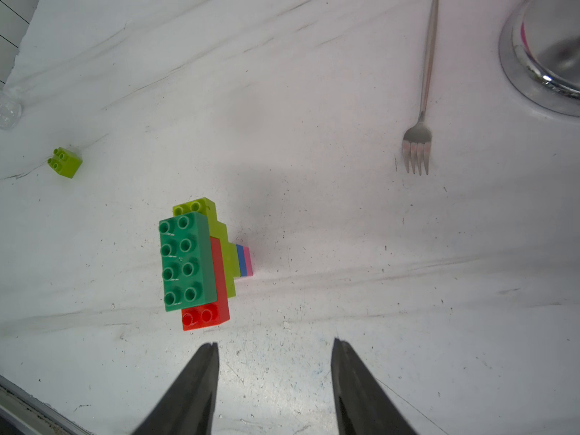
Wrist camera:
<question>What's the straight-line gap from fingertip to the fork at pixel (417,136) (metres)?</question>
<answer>0.265</answer>
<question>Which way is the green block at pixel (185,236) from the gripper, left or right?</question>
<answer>left</answer>
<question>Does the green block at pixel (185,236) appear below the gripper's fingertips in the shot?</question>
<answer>no</answer>
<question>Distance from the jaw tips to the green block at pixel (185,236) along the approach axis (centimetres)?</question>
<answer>9.4</answer>
